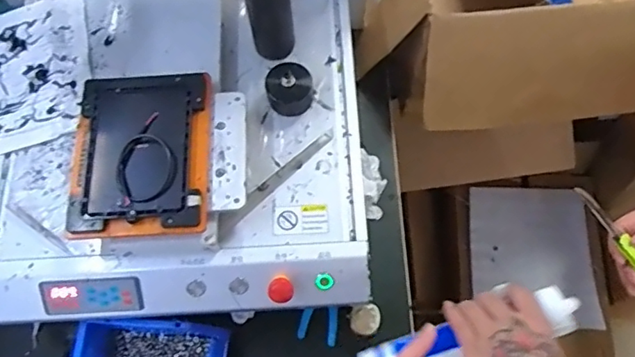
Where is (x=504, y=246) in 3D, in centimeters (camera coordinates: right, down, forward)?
(44.2, 16.2, 128.0)

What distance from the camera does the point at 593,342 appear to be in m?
1.249

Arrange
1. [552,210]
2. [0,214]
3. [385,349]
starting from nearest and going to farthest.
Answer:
[385,349] → [0,214] → [552,210]

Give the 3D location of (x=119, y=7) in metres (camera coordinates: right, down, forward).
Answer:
(-0.281, -0.244, 0.768)

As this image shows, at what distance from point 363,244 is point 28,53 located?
20.81 inches

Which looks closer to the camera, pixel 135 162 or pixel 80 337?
pixel 135 162

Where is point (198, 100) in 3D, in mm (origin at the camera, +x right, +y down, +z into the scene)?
(-142, -93, 642)

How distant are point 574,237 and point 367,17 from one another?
0.768 metres

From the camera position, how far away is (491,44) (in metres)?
0.758

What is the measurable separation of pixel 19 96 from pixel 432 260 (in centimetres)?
93.4

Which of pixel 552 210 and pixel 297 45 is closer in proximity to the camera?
pixel 297 45

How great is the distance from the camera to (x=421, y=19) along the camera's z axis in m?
0.749

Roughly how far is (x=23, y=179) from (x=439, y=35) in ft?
1.878

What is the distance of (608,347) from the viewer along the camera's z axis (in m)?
1.238

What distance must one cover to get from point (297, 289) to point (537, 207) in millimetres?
842

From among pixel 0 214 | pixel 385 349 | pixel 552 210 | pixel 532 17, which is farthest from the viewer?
pixel 552 210

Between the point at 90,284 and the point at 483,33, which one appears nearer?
the point at 90,284

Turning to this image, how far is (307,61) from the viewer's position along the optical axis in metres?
0.714

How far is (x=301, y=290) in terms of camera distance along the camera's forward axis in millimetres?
625

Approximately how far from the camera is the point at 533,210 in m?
1.271

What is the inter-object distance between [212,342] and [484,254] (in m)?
0.797

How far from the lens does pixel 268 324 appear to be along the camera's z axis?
0.729m

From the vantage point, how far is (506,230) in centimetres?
129.0
